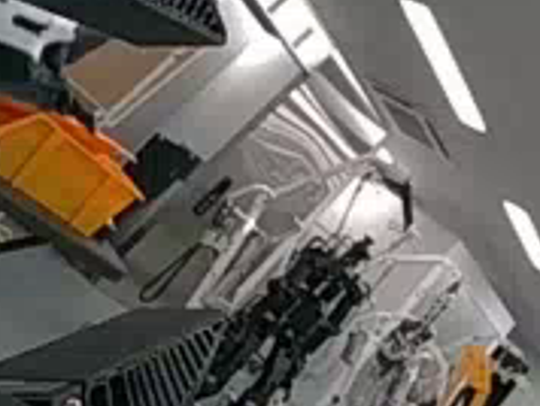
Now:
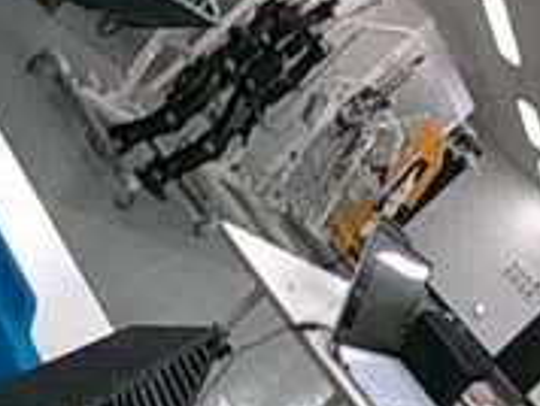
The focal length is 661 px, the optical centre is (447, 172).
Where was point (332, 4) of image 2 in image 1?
[365, 244]
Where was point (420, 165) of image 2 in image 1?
[467, 393]
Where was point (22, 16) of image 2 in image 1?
[68, 291]
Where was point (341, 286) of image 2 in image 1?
out of view
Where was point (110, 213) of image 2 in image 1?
out of view
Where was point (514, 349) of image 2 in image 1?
out of view
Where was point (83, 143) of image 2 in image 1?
out of view
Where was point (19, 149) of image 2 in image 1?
out of view
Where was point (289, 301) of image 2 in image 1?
out of view
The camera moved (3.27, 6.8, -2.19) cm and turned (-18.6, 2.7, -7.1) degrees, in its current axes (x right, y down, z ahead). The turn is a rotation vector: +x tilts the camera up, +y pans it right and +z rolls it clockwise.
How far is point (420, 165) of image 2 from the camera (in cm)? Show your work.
In image 1: (467, 393)
Lens distortion: small
Without the rotation = (467, 393) rotated by (18.6, -2.7, 7.1) degrees = (422, 170)
Parallax in y = 170 − 165 = 5 px, too small to triangulate
Depth ≈ 692.6 cm
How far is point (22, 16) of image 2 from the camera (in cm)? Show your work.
In image 1: (68, 291)
Lens distortion: small
Without the rotation = (68, 291) rotated by (18.6, -2.7, 7.1) degrees = (24, 24)
Parallax in y = 24 − 16 = 8 px, too small to triangulate
Depth ≈ 380.7 cm
